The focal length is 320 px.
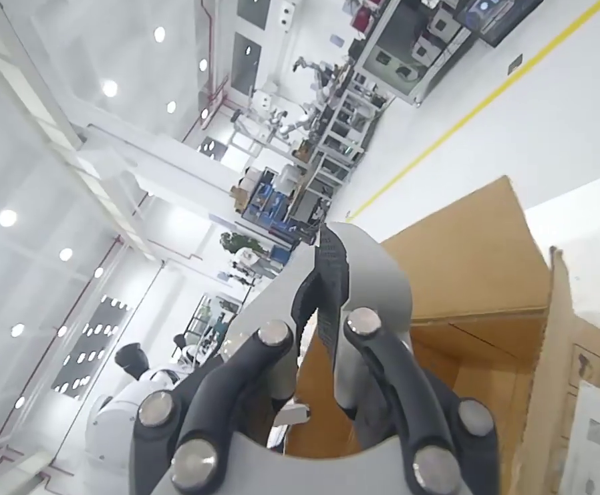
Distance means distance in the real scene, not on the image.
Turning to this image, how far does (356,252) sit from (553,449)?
232 millimetres

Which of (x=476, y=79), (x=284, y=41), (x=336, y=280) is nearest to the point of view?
(x=336, y=280)

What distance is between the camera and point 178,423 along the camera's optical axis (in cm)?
7.0

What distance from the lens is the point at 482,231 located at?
0.289 metres

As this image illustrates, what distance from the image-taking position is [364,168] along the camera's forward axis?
4829mm

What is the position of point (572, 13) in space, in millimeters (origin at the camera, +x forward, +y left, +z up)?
(1589, -1569, 1366)

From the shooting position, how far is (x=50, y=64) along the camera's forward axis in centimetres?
360.2

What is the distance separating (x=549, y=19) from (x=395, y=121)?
2.521 meters

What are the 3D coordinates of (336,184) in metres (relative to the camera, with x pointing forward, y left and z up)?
(5.643, -0.611, 1.123)

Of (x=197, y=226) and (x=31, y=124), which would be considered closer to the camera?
(x=31, y=124)

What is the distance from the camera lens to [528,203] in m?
1.379

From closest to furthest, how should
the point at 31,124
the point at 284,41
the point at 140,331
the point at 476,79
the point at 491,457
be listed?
the point at 491,457 → the point at 476,79 → the point at 31,124 → the point at 284,41 → the point at 140,331

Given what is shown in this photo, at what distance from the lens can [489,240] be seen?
28.4 centimetres

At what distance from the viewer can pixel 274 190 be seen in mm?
5973

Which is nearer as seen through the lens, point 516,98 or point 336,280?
point 336,280

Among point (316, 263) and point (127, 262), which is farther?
point (127, 262)

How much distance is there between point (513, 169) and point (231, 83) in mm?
6968

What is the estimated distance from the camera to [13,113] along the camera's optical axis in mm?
3921

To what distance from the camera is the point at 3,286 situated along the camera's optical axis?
16.576 feet

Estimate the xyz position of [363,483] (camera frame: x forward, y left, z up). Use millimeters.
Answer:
(54, -11, -42)

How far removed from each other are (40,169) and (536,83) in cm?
605.9

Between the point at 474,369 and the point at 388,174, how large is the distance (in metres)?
3.310

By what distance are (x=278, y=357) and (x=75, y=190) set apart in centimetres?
697.3
